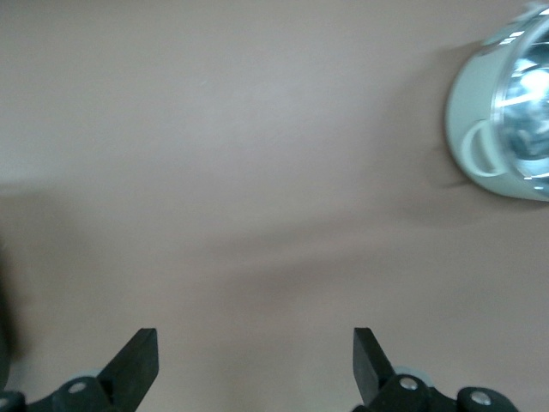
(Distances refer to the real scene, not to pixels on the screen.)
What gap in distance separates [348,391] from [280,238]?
11.99 inches

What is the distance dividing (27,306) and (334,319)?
511 millimetres

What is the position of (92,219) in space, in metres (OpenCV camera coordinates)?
(-0.290, 0.015, 0.517)

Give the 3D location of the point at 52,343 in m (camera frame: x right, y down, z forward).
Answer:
(-0.382, 0.228, 0.561)

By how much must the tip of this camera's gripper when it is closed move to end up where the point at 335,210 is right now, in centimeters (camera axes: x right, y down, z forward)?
(10.1, -6.1, 35.0)

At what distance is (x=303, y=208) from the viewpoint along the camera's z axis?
513 millimetres

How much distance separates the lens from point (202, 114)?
485mm

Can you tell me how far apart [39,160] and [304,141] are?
0.402 m

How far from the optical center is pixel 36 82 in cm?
47.9

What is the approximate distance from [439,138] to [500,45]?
0.134m

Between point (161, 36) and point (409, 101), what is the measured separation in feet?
1.201

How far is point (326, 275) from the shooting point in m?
0.537

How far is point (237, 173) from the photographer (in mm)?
502

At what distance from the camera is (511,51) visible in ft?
1.288

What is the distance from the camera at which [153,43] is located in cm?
46.7

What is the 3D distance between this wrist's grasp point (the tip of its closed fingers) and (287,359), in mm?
448

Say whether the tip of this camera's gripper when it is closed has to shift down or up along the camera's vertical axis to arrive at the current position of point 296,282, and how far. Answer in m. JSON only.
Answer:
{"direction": "down", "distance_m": 0.056}

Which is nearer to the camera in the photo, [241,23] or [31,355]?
[241,23]

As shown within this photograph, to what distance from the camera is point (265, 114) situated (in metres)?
0.485

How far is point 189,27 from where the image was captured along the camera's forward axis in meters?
0.463

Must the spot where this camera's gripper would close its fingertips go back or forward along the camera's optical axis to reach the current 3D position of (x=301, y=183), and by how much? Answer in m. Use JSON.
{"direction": "forward", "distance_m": 0.341}

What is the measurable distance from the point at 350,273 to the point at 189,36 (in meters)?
0.428

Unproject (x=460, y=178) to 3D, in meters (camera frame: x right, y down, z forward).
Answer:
(0.279, -0.048, 0.503)
